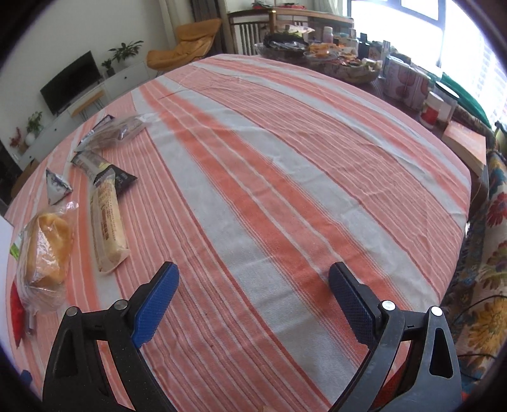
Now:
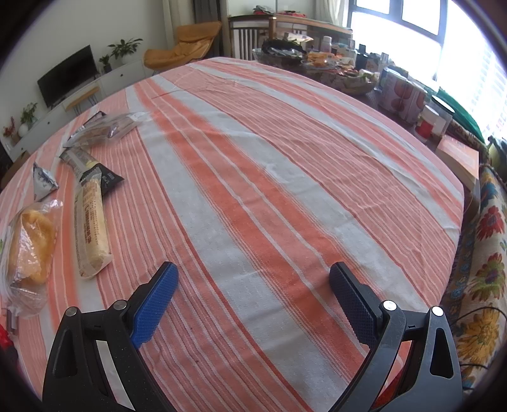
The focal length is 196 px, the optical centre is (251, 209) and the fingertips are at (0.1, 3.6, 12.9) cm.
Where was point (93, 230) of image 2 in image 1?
[110, 227]
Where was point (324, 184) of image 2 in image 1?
[329, 173]
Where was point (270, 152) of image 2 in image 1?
[276, 145]
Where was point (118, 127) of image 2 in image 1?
[128, 129]
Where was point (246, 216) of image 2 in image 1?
[256, 206]
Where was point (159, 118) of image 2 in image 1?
[167, 117]
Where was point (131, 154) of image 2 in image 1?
[143, 154]
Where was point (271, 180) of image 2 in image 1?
[278, 171]
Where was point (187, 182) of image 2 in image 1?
[198, 177]
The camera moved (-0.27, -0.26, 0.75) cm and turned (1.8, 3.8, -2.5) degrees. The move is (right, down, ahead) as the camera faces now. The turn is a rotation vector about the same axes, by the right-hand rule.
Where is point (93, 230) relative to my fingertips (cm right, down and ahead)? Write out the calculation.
Same point in image 1: (110, 227)
Lens distortion: too large to triangulate
Depth ≈ 11.0 cm
Right of the camera ≈ -11.8 cm
Down from the camera ≈ 1.6 cm
Offset = (right, down, depth) − fingertips = (-11.8, 1.6, 11.0) − (0.1, 3.6, 12.9) = (-11.9, -2.0, -1.9) cm
Would the fingertips close on that exact spot? no
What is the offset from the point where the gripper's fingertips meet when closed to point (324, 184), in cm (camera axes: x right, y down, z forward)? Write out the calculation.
Same point in image 1: (329, 173)
Lens distortion: small
With the camera's turn undone = (329, 173) rotated by (-1.8, -3.8, 2.5) degrees = (315, 183)
Disparity in x = 315 − 324 = -9 px, too small to triangulate
Depth ≈ 15.1 cm
Right of the camera ≈ 5.9 cm
Down from the camera ≈ -2.0 cm
Offset = (right, down, depth) − fingertips = (5.9, -2.0, 15.1) − (0.1, 3.6, 12.9) = (5.8, -5.6, 2.2) cm
Would the fingertips close on that exact spot? no
